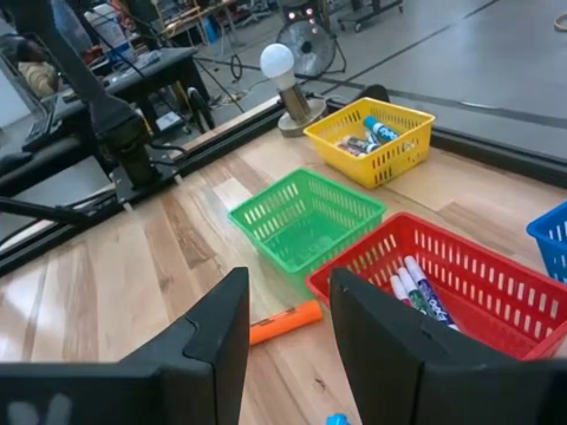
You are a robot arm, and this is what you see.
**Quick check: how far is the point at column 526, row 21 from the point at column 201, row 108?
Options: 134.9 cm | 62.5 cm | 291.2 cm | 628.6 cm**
291.2 cm

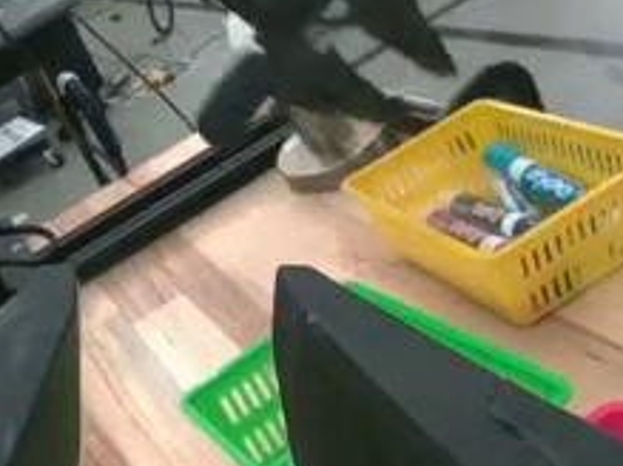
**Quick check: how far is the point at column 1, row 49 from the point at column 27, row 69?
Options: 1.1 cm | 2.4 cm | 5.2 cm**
5.2 cm

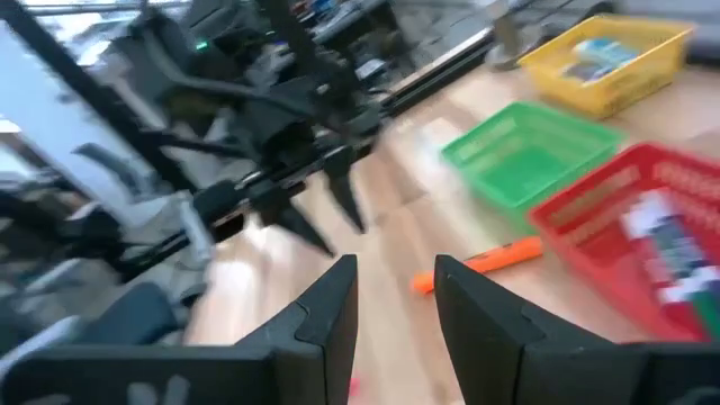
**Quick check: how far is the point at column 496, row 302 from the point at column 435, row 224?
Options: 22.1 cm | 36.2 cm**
36.2 cm

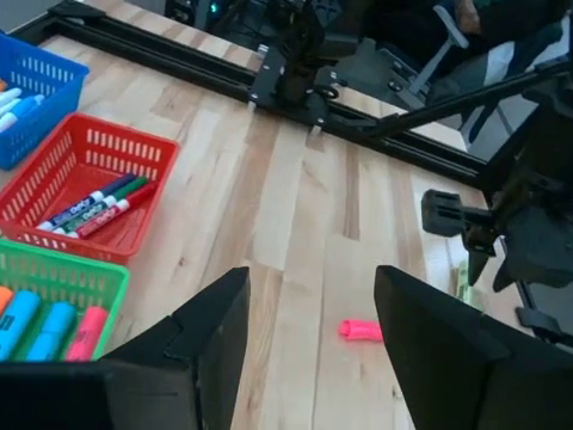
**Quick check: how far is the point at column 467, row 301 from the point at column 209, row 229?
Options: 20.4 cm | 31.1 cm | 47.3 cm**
31.1 cm

